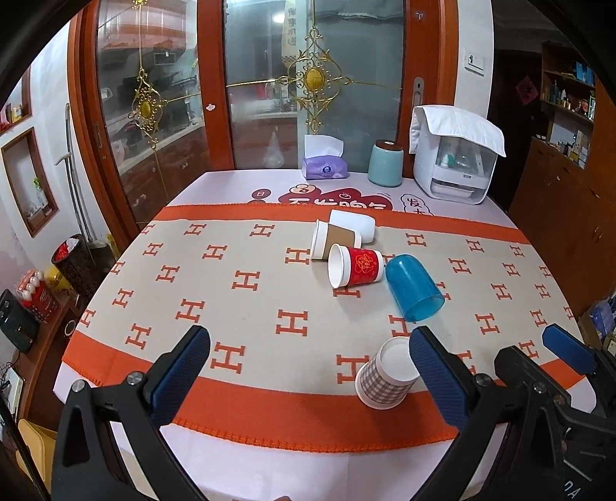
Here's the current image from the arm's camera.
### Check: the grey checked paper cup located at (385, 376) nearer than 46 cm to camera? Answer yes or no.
yes

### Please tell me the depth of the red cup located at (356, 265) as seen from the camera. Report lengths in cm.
36.0 cm

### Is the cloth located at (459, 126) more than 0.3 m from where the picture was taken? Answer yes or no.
yes

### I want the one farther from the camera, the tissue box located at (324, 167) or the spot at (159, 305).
the tissue box located at (324, 167)

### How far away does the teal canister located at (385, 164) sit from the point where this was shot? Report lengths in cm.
65.3 cm

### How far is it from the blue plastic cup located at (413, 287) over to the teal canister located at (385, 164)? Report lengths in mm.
475 mm

